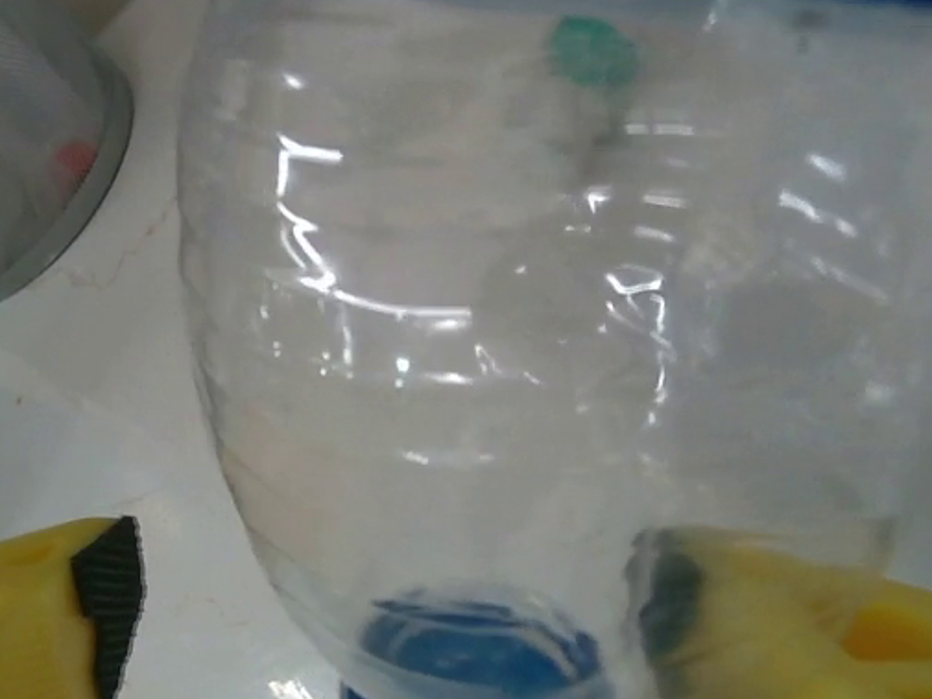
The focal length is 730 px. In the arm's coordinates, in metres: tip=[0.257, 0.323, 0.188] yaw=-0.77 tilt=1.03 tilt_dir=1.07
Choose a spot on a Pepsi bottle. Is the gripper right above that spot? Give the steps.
Pepsi bottle: pixel (532, 314)
Going straight down, the gripper lands at: (601, 638)
Gap right in the image ≈ -0.010 m
Gap up in the image ≈ 0.117 m
Image right, in the arm's axes = (cos(yaw), sin(yaw)) = (cos(-0.77), sin(-0.77)) = (0.718, -0.696)
Image up, in the arm's axes = (-sin(yaw), cos(yaw)) = (0.696, 0.718)
Move = gap right × image right + gap up × image up = -0.010 × (0.718, -0.696) + 0.117 × (0.696, 0.718) = (0.074, 0.091) m
Target = tip + move = (0.257, 0.323) + (0.074, 0.091) = (0.331, 0.414) m
Distance to move = √(0.074² + 0.091²) = 0.117 m
Lined up (within 0.02 m)? 0.117 ≥ 0.02, so no
